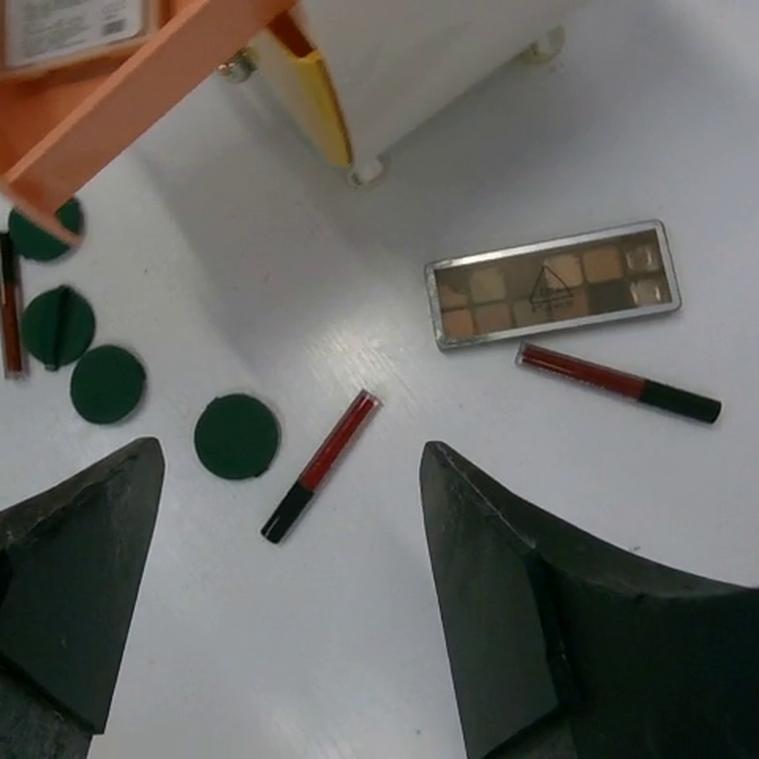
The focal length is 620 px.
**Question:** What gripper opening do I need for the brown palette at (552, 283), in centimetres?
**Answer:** Approximately 5.2 centimetres.

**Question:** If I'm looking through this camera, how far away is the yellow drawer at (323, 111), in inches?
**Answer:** Approximately 9.5 inches.

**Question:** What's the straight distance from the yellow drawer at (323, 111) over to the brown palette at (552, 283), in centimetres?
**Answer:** Approximately 17.5 centimetres.

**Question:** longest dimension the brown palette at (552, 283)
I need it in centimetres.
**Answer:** Approximately 13.2 centimetres.

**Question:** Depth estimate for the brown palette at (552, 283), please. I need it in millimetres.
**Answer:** Approximately 346 millimetres.

